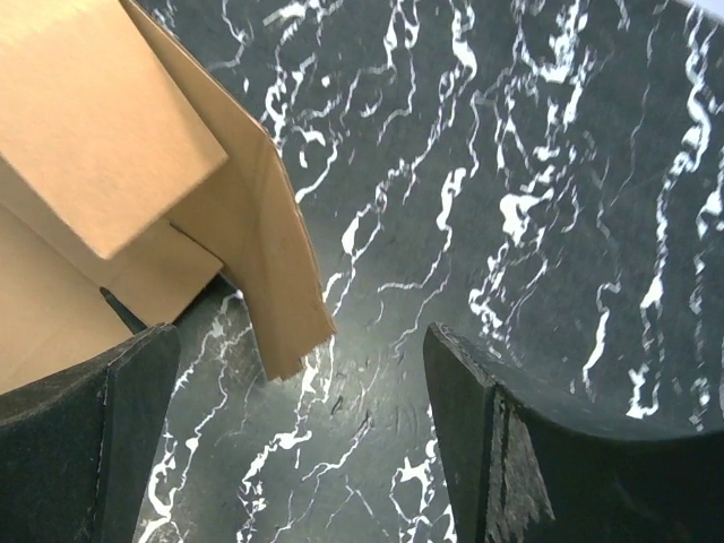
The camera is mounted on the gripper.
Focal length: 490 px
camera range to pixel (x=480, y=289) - 14.0 inches
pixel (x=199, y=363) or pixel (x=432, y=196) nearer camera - Pixel (x=199, y=363)
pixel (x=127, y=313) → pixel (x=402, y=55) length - 11.0 inches
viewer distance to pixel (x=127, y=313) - 11.4 inches
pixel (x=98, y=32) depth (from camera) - 5.4 inches
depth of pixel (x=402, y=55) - 15.3 inches
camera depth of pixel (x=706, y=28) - 19.1 inches
